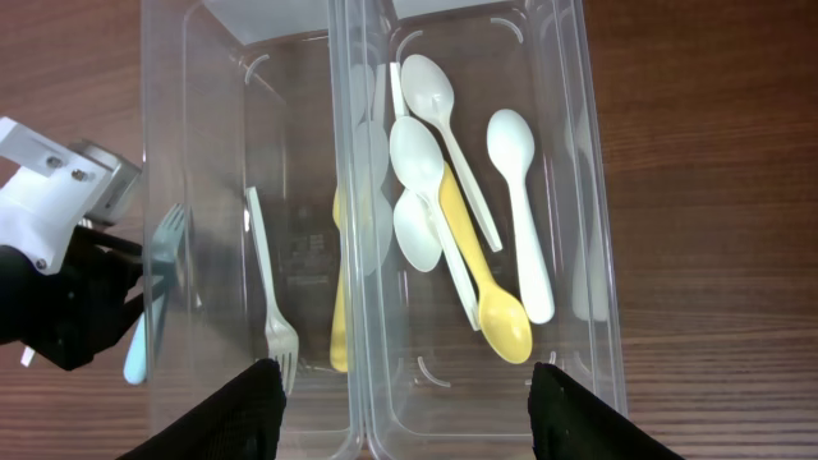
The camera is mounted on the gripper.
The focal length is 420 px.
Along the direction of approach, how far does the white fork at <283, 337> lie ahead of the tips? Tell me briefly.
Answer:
About 18.9 centimetres, forward only.
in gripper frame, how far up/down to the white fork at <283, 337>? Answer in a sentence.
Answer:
The TCP, moving up or down in the gripper's frame to center on the white fork at <283, 337>, needs to go 14.3 centimetres down.
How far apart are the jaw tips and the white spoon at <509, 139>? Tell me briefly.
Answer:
24.2 centimetres from the fingertips.
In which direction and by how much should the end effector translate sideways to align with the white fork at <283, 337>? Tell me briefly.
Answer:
Should be 9.8 centimetres left.
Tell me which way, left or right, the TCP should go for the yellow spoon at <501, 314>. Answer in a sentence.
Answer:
I'm going with right.
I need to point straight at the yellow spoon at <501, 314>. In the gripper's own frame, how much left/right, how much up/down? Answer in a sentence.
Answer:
It's 6.7 centimetres right and 10.5 centimetres down in the gripper's frame.
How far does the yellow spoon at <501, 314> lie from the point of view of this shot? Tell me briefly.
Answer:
29.1 centimetres.
